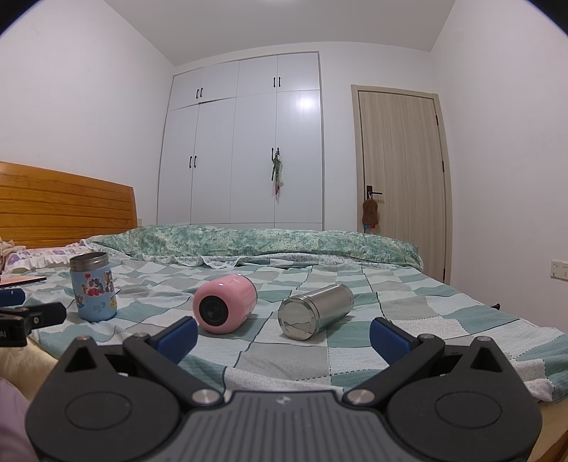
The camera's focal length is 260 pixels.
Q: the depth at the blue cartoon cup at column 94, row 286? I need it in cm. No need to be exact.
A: around 36 centimeters
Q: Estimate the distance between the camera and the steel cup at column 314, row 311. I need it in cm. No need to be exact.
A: around 35 centimeters
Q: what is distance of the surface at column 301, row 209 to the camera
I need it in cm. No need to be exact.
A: around 233 centimeters
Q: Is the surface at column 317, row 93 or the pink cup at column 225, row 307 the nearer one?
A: the pink cup at column 225, row 307
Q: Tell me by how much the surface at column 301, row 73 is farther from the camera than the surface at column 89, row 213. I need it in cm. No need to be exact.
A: around 68 centimeters
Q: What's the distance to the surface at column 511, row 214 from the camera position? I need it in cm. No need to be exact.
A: around 123 centimeters
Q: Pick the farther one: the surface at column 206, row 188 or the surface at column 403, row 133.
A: the surface at column 206, row 188
